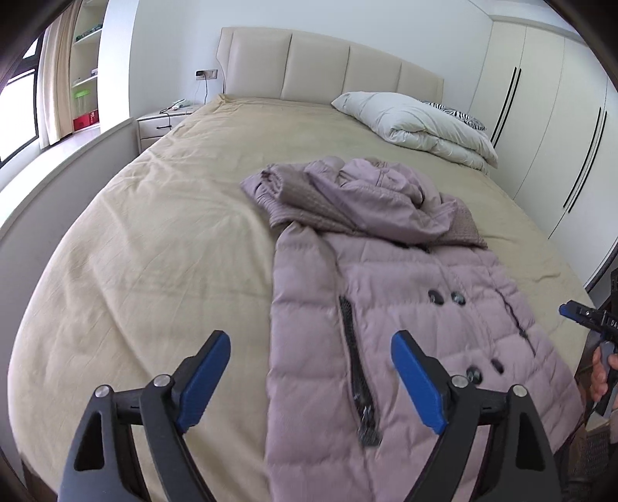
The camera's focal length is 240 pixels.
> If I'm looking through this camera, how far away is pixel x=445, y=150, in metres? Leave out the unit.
0.984
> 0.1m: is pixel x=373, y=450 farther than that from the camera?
Yes.
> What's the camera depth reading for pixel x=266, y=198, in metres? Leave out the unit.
0.342
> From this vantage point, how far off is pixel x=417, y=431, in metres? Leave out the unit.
0.158
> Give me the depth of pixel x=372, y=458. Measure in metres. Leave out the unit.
0.142
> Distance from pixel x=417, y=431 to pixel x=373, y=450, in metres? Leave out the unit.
0.046
